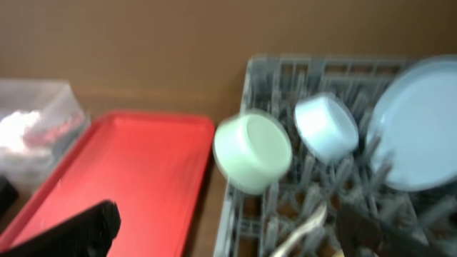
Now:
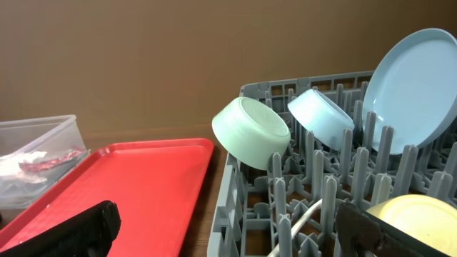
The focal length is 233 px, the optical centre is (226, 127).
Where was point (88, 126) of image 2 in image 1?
[84, 81]
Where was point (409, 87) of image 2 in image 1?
[426, 112]
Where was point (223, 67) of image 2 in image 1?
[231, 37]
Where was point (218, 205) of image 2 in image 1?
[216, 252]
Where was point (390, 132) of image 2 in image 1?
[390, 168]
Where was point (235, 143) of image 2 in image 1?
[236, 174]
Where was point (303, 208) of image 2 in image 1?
[291, 230]
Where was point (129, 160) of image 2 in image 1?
[130, 135]
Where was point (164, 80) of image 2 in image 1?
[163, 43]
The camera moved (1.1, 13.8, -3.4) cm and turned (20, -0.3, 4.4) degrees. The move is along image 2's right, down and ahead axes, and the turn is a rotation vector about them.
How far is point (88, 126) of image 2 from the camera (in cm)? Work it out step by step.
Match in image 1: (84, 81)
Lens distortion: small
With the camera's turn undone = (84, 81) rotated by (-20, 0.3, -4.4) degrees = (86, 174)
Shift in y = 174 - 126 = 48 px
Pixels from centre = 174 - 127 = 47 px
Depth = (focal length * move down - pixels from centre * move ahead) / shift = (233 * 13.8 - 47 * (-3.4)) / 48 = (3215.4 - (-159.8)) / 48 = 3375.2 / 48 = 70.3 cm
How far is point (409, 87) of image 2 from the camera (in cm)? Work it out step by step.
Match in image 1: (426, 112)
Lens distortion: small
With the camera's turn undone = (426, 112) rotated by (-20, 0.3, -4.4) degrees = (435, 179)
Shift in y = 179 - 87 = 92 px
Pixels from centre = 179 - 127 = 52 px
Depth = (focal length * move down - pixels from centre * move ahead) / shift = (233 * 13.8 - 52 * (-3.4)) / 92 = (3215.4 - (-176.8)) / 92 = 3392.2 / 92 = 36.9 cm
